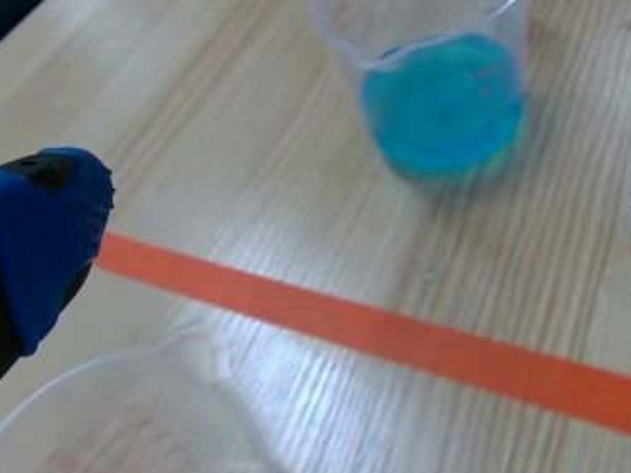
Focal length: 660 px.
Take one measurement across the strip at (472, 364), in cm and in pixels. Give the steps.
True size: about 1.9 cm
Edges: (466, 385), (481, 337)
Size in the image = sqrt((481 - 466)^2 + (385 - 337)^2) = 50 px
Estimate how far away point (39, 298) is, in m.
0.096
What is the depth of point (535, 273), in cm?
26.2
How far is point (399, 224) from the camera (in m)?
0.298
